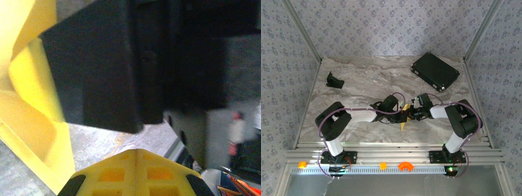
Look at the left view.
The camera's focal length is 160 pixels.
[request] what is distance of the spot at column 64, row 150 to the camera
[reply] Approximately 11.6 cm.
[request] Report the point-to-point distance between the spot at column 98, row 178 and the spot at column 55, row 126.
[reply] Approximately 6.0 cm.
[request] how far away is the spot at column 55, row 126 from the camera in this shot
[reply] Approximately 10.8 cm.
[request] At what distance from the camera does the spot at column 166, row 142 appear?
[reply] Approximately 23.6 cm.
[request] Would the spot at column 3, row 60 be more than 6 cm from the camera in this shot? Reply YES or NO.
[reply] YES.
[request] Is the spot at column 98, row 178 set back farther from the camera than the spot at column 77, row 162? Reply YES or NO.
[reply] NO.
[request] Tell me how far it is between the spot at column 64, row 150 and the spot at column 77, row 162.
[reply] Approximately 1.8 cm.
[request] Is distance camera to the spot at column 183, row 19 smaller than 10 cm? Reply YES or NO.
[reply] YES.
